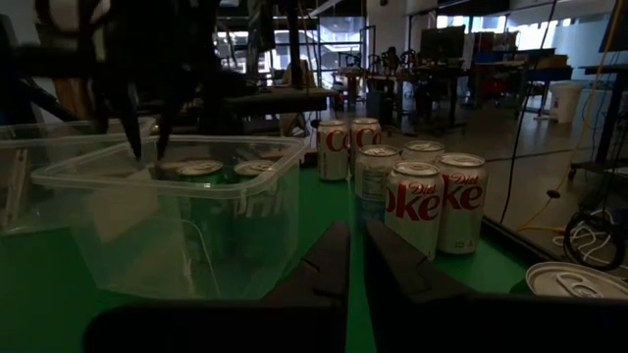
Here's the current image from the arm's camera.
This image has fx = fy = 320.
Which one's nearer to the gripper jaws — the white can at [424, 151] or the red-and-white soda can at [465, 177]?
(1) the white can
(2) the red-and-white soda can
2
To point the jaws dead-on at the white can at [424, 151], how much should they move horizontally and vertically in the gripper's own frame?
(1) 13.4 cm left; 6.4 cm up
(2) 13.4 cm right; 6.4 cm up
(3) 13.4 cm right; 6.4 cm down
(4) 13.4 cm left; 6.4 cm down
3
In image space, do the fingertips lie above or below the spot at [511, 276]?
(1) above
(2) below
1
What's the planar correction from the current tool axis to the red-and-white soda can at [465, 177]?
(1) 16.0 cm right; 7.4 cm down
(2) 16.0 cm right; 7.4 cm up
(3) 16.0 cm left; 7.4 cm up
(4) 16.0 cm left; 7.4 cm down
1
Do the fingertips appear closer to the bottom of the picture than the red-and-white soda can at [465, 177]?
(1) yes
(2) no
1
